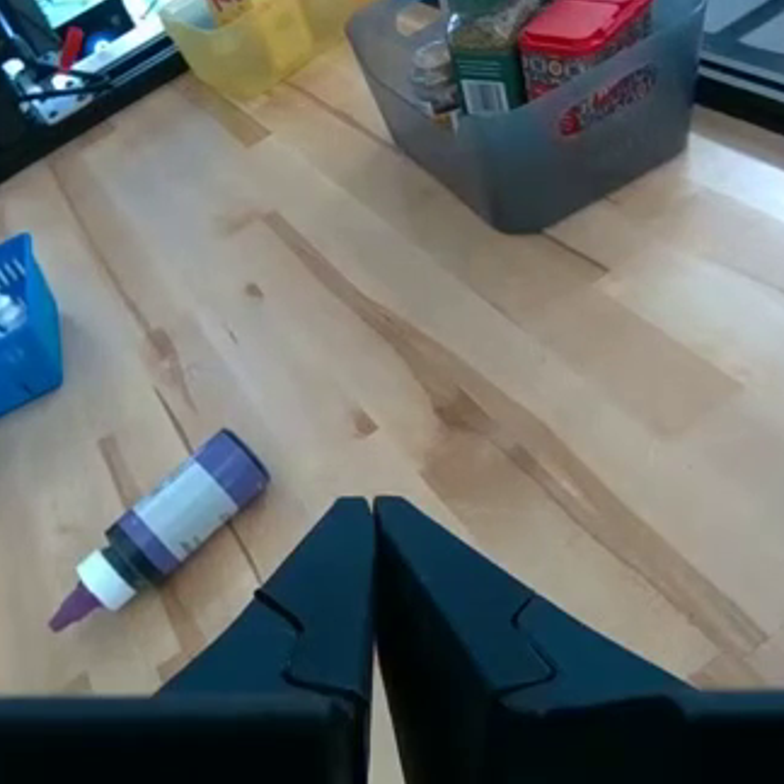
Query: Looking at this image, is the purple-capped bottle placed to the right or the left of the grey bin at (526, 170)?
Result: left
Query: vertically in the picture, does the grey bin at (526, 170) go down or up to reach the purple-capped bottle?
Result: down
Query: So the gripper opens to 0.015 meters. Is the purple-capped bottle too wide for it?
Result: yes
